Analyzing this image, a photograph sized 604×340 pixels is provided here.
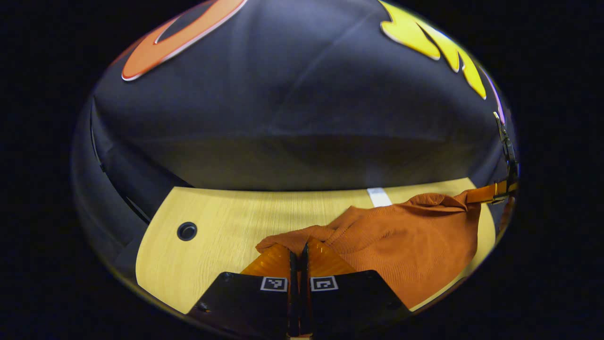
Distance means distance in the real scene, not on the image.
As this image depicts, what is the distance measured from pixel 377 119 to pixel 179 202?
46.5cm

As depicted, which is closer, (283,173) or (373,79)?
(373,79)

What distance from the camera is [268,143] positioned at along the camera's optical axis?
0.204 meters

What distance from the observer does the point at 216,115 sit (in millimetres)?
158

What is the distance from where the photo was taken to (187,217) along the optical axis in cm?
25.8

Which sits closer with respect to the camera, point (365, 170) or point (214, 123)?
point (214, 123)

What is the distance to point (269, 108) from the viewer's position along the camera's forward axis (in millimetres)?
160

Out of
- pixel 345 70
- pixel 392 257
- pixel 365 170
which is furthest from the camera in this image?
pixel 365 170

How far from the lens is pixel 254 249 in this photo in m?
0.215

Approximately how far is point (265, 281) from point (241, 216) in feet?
0.774

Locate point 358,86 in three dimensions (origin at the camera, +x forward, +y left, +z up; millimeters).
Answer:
(130, -63, 107)

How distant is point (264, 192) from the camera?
325mm

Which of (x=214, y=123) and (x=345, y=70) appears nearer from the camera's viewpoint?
(x=345, y=70)

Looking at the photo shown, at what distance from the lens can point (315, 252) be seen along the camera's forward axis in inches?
4.23

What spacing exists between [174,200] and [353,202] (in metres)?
0.452

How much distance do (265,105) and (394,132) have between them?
6.88 inches

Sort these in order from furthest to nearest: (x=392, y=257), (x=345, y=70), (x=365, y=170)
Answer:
(x=365, y=170) → (x=392, y=257) → (x=345, y=70)

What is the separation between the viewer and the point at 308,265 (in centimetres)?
8.7

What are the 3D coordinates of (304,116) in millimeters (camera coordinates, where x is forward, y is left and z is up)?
(169, -4, 77)

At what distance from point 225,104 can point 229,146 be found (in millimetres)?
80

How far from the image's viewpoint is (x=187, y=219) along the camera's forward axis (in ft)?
0.833

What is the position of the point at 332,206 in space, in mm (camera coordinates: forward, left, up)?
(291, -63, -74)

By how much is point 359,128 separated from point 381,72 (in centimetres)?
8.9
